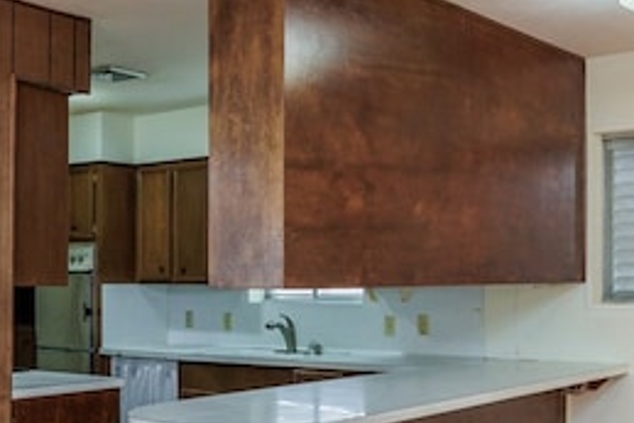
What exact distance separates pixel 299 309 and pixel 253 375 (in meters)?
0.73

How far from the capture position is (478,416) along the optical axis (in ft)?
13.8

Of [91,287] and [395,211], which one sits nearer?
[395,211]

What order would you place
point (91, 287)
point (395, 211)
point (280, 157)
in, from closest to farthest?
point (280, 157) < point (395, 211) < point (91, 287)

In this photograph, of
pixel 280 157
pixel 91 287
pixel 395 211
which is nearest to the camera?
pixel 280 157

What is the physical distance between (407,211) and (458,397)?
72 centimetres

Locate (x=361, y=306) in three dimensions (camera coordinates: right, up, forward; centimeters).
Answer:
(26, -57, 573)

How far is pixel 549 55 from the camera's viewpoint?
15.5 feet

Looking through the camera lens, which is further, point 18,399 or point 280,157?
point 18,399

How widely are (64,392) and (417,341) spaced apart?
90.3 inches

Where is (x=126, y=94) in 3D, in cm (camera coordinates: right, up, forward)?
(-115, 70, 574)

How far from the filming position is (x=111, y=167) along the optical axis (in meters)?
6.37

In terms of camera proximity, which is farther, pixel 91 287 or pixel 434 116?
pixel 91 287

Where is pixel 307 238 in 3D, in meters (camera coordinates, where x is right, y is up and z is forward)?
(-0.04, -0.09, 3.14)

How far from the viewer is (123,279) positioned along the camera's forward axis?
20.9 feet

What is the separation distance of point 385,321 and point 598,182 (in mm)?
1425

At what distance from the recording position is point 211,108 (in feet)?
10.6

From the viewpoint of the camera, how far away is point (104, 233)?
6.26 m

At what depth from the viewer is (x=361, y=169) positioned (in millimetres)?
3408

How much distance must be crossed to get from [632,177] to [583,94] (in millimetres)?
487

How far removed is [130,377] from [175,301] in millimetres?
778

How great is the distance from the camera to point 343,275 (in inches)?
130

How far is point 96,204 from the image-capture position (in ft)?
20.5
